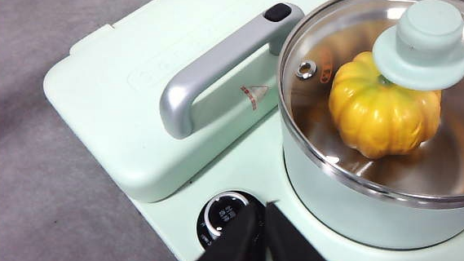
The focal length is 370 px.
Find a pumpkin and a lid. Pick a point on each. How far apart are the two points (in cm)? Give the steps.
Pumpkin: pixel (383, 118), depth ≈ 25.1 cm
Lid: pixel (462, 165), depth ≈ 25.5 cm
Offset in the image plane ≈ 6.5 cm
Depth offset = 25.5 − 25.1 = 0.4 cm
Straight-line distance = √(offset in the image plane² + depth offset²) = √(6.5² + 0.4²) = 6.5 cm
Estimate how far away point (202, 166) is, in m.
0.29
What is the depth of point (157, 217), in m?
0.28
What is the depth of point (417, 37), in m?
0.18
